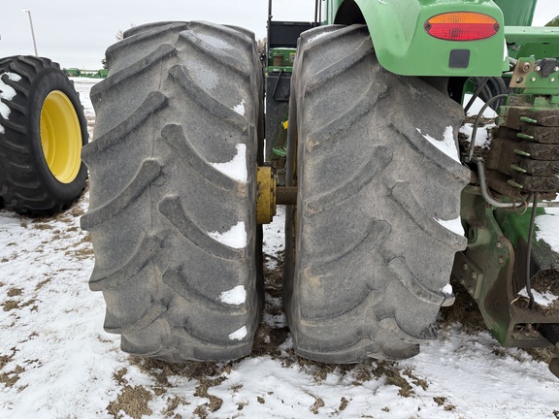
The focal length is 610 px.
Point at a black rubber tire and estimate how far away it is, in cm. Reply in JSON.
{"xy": [178, 191], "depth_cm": 294.7}
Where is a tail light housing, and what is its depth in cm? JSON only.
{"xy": [462, 26], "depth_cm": 266.0}
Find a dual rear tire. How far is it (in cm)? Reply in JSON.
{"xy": [211, 197], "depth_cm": 295.6}
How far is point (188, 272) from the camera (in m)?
3.049
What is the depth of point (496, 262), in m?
3.714
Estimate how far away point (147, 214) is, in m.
2.985
